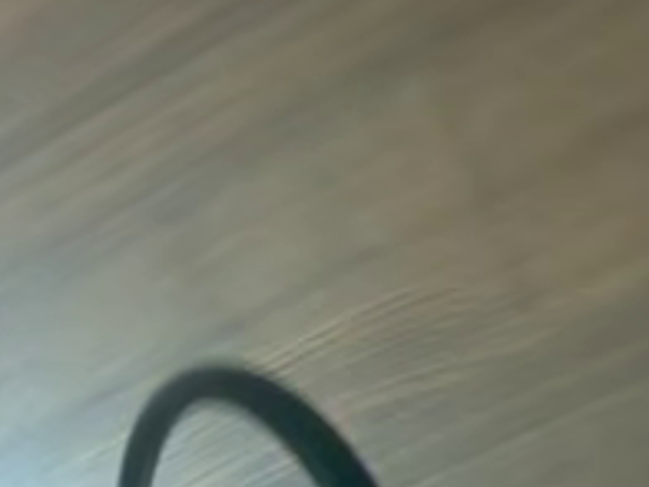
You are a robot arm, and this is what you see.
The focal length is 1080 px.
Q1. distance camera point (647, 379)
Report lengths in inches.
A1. 12.6

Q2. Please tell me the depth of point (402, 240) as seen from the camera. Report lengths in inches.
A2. 14.1

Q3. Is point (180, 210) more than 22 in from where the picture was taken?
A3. nope

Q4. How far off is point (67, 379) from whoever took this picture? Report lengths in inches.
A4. 15.7

